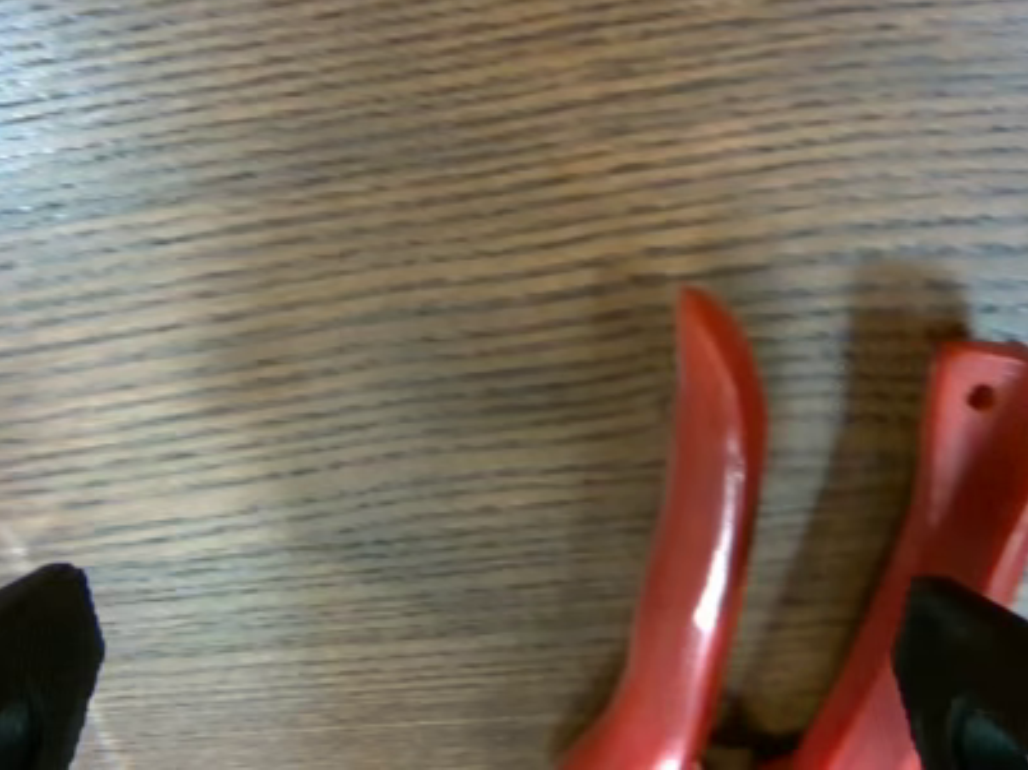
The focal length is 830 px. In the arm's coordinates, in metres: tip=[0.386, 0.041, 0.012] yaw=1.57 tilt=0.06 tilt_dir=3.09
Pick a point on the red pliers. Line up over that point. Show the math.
Red pliers: pixel (993, 421)
Where the gripper would land: (494, 490)
Offset right in the image ~ 0.061 m
Offset up in the image ~ 0.017 m
Image right, in the arm's axes = (cos(yaw), sin(yaw)) = (cos(1.57), sin(1.57)) = (0.001, 1.000)
Image up, in the arm's axes = (-sin(yaw), cos(yaw)) = (-1.000, 0.001)
Move = offset right * image right + offset up * image up = 0.061 * (0.001, 1.000) + 0.017 * (-1.000, 0.001) = (-0.017, 0.061) m
Target = tip + move = (0.386, 0.041) + (-0.017, 0.061) = (0.369, 0.102) m
Distance to move = sqrt((-0.017)**2 + 0.061**2) = 0.063 m
Lined up to begin with (within 0.02 m)? 0.063 >= 0.02, so no
